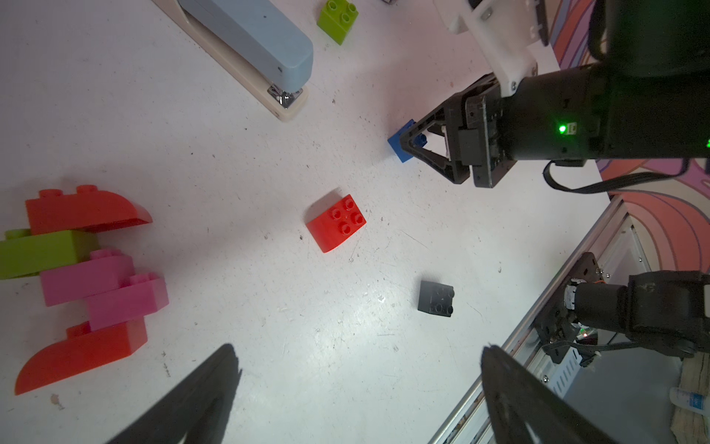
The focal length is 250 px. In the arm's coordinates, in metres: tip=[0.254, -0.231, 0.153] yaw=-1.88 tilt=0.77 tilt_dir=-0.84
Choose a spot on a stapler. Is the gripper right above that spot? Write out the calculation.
Stapler: pixel (245, 33)
Where the gripper would land: (285, 306)
Error right in the image ≈ -0.049 m
Error up in the image ≈ 0.185 m
Image right, in the arm's axes = (cos(yaw), sin(yaw)) = (cos(-1.88), sin(-1.88)) = (-0.304, -0.953)
Image up, in the arm's axes = (-sin(yaw), cos(yaw)) = (0.953, -0.304)
Move = error right · image right + error up · image up = -0.049 · (-0.304, -0.953) + 0.185 · (0.953, -0.304) = (0.191, -0.010) m
Goal = tip + move = (0.254, -0.231) + (0.191, -0.010) = (0.445, -0.241) m
Length of the move = √(0.191² + (-0.010)²) = 0.191 m
Lined up (within 0.02 m)? 0.191 ≥ 0.02, so no
